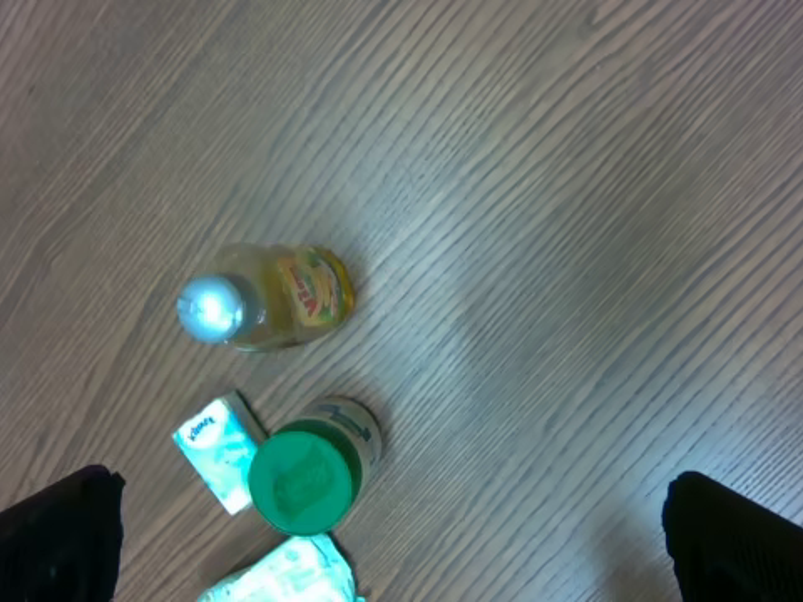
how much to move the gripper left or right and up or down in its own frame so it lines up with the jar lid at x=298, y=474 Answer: 6.6 centimetres to the left, then 15.9 centimetres down
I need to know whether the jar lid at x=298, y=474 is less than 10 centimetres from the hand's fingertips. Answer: No
